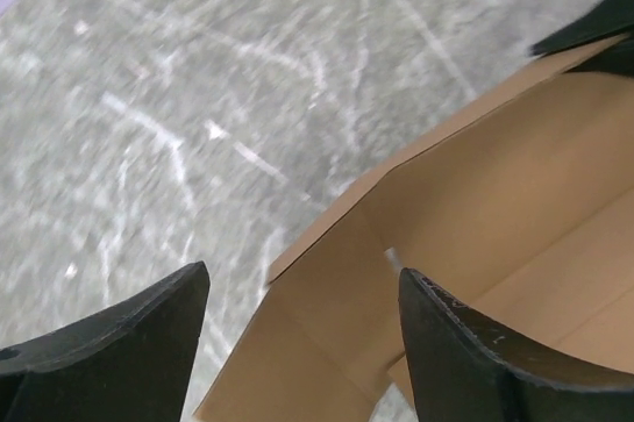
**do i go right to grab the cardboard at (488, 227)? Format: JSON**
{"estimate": true}

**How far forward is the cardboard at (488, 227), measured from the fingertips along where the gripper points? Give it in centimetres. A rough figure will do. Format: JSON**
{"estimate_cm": 11}

